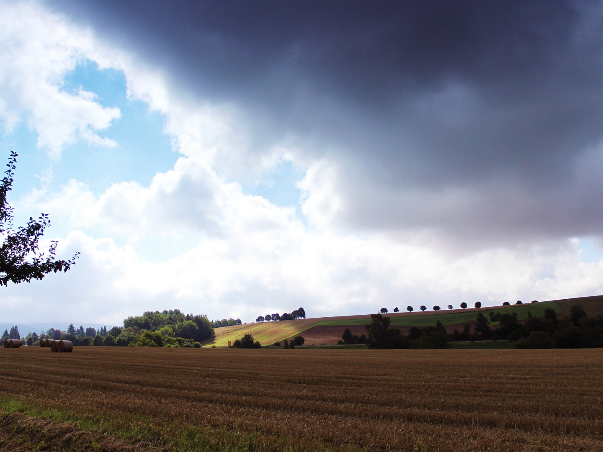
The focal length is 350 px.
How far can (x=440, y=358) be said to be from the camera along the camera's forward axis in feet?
133

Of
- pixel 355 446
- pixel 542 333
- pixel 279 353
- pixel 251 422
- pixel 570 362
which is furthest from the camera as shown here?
pixel 542 333

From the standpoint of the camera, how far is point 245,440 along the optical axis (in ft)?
25.2

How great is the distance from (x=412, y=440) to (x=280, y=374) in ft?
50.4

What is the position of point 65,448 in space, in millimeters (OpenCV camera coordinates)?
(-5022, 4752, 7480)

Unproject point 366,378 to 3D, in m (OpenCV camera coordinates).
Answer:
(3.57, 8.43, 19.48)

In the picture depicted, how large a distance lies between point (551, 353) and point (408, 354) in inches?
751

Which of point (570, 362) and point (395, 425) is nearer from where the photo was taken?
point (395, 425)

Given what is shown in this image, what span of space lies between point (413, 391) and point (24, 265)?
16.1m

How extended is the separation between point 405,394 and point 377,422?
17.9 ft

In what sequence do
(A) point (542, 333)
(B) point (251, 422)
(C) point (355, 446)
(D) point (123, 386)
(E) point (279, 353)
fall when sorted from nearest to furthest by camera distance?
(C) point (355, 446)
(B) point (251, 422)
(D) point (123, 386)
(E) point (279, 353)
(A) point (542, 333)

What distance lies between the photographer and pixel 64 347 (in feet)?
174

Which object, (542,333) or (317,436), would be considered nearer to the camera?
(317,436)

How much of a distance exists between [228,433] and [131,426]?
2.47 metres

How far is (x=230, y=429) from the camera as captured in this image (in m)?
8.85

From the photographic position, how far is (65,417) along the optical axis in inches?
365

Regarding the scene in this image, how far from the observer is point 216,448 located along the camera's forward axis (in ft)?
23.8

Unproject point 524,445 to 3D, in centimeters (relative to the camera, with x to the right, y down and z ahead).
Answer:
(492, 485, 784)

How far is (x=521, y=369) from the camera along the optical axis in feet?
83.9

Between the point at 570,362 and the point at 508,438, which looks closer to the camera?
the point at 508,438

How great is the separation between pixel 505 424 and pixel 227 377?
49.4 ft

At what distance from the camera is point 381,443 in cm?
791

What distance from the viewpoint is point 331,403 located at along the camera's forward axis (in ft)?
40.6
